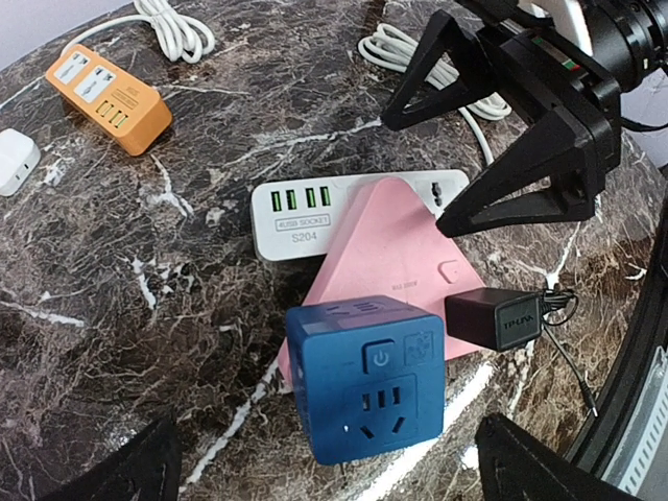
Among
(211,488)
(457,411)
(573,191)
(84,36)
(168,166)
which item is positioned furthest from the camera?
(84,36)

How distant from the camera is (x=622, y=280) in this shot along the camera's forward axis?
0.972ft

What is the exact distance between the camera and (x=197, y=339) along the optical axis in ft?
0.706

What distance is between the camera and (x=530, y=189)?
310 mm

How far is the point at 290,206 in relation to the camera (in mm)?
220

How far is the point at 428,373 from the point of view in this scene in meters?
0.136

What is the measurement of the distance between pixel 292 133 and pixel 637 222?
17.34 inches

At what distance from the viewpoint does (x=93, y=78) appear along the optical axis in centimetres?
24.9

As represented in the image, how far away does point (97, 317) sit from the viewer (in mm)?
207

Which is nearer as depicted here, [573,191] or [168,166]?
[573,191]

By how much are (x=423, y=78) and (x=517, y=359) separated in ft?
0.702

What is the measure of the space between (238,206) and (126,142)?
0.105 m

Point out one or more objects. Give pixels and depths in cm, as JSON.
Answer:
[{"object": "pink triangular adapter", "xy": [392, 251], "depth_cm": 19.9}, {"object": "blue cube adapter", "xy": [365, 376], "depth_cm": 13.1}, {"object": "black plug block", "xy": [495, 318], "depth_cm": 16.1}, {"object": "orange socket strip", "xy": [103, 89], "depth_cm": 24.6}]

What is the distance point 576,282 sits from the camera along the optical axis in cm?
28.2

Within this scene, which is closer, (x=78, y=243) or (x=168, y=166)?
(x=78, y=243)

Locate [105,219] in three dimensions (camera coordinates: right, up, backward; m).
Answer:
(-0.166, 0.024, -0.236)

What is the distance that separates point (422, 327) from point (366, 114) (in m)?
0.241

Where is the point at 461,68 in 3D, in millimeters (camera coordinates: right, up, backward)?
(83, 111, -187)
